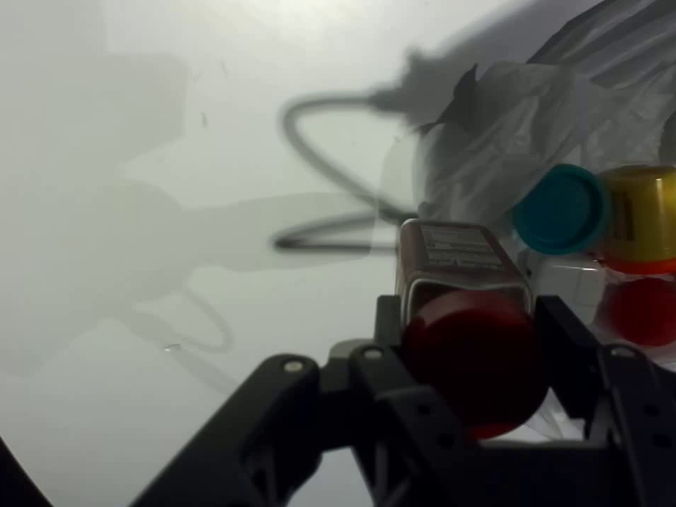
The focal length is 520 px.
- What's the distance to the surface at (367, 282) from the camera position? A rough figure will do. Tell me briefly.
- The depth of the surface at (367, 282) is 371 millimeters.
- What's the distance to the brown bottle at (460, 246) from the camera position? A rough figure will do. Tell me briefly.
- The depth of the brown bottle at (460, 246) is 193 millimeters.
- What's the distance to the surface at (514, 52) from the camera position? A rough figure will do. Tell me briefly.
- The depth of the surface at (514, 52) is 296 millimeters.
- What's the distance to the surface at (371, 251) from the camera position? A rough figure will do. Tell me briefly.
- The depth of the surface at (371, 251) is 360 millimeters.
- What's the distance to the surface at (282, 87) from the camera position? A rough figure will do. Tell me briefly.
- The depth of the surface at (282, 87) is 319 millimeters.
- What's the distance to the surface at (192, 148) from the camera position? A rough figure will do. Tell me briefly.
- The depth of the surface at (192, 148) is 342 millimeters.
- Determine whether the surface at (166, 263) is located at a distance greater than 200 millimeters from the camera. Reply YES or NO.
- YES
- What's the straight distance from the surface at (166, 263) over to the brown bottle at (460, 246)? A rough figure will do. Tell me briefly.
- Straight-line distance, the surface at (166, 263) to the brown bottle at (460, 246): 253 millimeters.
